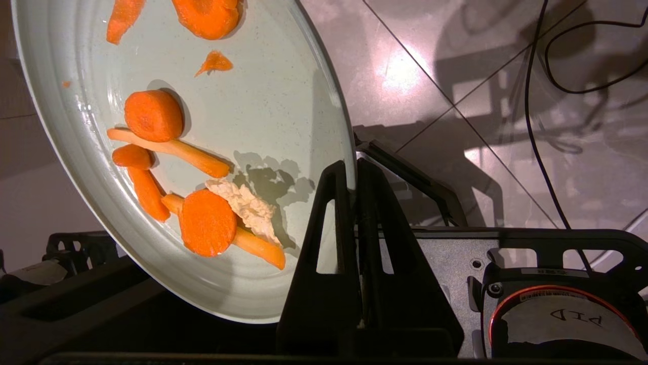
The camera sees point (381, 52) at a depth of 66.4 centimetres.
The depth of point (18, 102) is 103.2 centimetres.
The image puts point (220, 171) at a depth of 17.5 centimetres.
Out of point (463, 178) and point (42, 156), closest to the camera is point (463, 178).
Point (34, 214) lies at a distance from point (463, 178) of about 130.9 centimetres.
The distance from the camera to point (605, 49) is 52.2 centimetres.
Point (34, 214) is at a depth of 106.7 centimetres.
